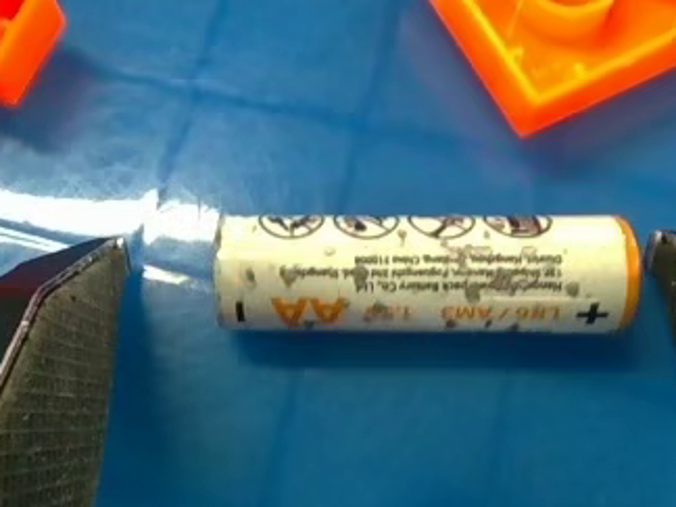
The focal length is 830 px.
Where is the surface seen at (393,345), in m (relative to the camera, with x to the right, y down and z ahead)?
(0.007, 0.012, 0.109)

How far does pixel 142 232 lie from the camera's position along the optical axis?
11.3cm

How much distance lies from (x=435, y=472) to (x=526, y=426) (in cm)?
1.3

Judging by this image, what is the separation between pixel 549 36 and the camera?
11.5cm

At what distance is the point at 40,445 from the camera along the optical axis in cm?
7.0

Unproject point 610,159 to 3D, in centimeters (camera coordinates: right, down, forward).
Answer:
(3.8, -1.3, 11.7)

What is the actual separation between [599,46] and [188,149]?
2.34 inches

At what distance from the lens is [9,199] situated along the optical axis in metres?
0.11

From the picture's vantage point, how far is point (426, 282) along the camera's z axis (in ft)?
0.32

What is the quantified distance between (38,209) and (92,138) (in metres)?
0.01

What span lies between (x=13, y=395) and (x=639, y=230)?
0.08m

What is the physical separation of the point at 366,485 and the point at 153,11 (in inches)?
3.00

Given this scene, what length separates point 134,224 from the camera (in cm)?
11.3

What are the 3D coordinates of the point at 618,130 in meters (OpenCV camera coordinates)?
(0.039, -0.017, 0.119)

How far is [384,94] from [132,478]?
0.06 m

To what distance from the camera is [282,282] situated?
0.321 ft

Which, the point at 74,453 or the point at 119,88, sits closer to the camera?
the point at 74,453

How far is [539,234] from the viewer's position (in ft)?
0.33

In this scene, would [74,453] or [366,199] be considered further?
[366,199]

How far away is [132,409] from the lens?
10.5cm
